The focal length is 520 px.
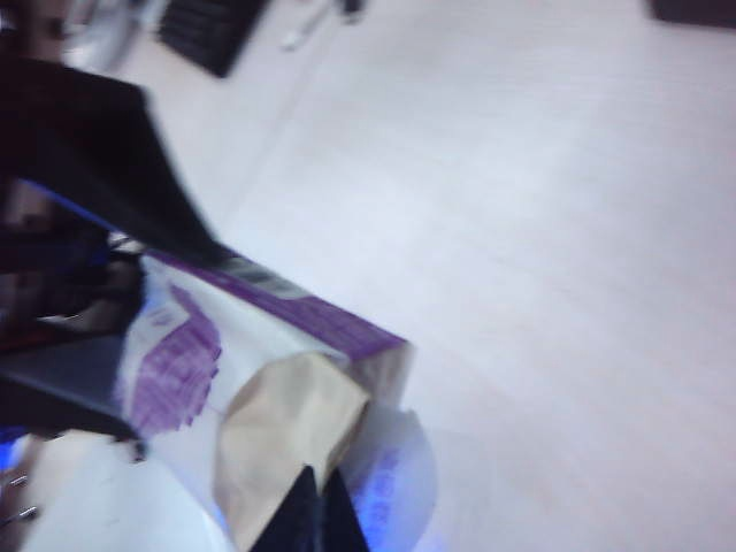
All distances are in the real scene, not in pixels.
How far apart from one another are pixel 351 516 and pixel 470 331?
8.16 inches

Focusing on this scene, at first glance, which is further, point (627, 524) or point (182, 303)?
point (627, 524)

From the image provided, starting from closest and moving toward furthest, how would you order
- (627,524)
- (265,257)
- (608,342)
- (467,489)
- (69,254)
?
(69,254) → (627,524) → (608,342) → (467,489) → (265,257)

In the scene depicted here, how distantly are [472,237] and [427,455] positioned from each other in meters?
0.12

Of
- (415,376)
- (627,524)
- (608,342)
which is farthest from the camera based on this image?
(415,376)

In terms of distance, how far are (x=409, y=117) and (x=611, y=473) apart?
265 mm

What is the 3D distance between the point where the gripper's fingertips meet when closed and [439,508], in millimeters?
189

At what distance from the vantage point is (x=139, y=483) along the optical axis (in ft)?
1.56

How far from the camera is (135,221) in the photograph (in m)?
0.13

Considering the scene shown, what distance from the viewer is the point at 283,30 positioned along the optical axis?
59.0 cm

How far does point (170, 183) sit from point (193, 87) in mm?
672

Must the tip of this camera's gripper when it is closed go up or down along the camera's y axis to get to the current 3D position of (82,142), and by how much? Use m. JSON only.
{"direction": "up", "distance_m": 0.077}

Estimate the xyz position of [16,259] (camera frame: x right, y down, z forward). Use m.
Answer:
(-0.113, -0.005, 0.166)

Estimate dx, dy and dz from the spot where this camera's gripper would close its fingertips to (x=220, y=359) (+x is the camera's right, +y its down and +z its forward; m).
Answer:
(-0.026, -0.018, 0.023)

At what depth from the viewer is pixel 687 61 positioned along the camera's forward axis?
246 mm

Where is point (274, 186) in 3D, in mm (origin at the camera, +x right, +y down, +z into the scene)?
(-94, -82, 489)

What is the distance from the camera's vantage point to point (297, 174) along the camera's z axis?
0.47 metres

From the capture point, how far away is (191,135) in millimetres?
691

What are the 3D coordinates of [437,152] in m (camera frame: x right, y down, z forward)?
(0.042, -0.081, 0.346)

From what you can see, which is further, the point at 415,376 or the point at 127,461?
the point at 127,461

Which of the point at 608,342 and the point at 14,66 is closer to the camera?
the point at 14,66

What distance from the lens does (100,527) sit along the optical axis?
1.651 ft

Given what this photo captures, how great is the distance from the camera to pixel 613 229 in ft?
0.80

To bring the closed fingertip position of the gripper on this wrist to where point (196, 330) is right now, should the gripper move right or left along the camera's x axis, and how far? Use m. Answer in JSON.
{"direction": "left", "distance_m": 0.034}

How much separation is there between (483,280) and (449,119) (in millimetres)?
124

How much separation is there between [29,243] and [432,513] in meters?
0.21

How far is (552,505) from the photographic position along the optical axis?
0.23 meters
